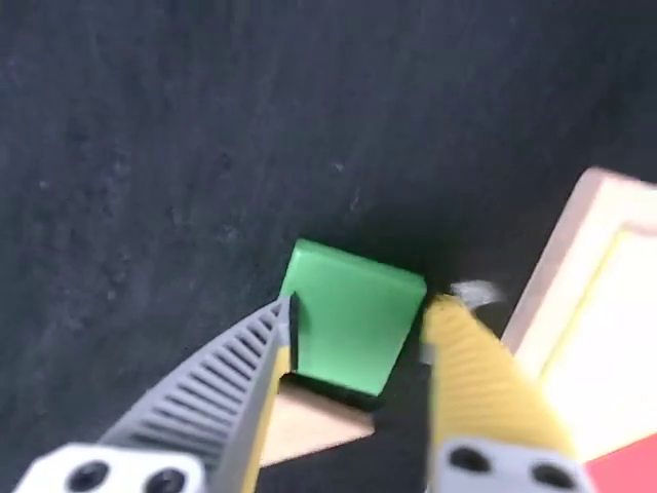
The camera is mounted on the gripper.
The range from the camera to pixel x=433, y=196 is 11.2 centimetres.
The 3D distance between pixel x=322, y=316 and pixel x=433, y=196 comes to 4.0 centimetres.
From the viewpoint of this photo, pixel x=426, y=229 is 11.5 centimetres away.
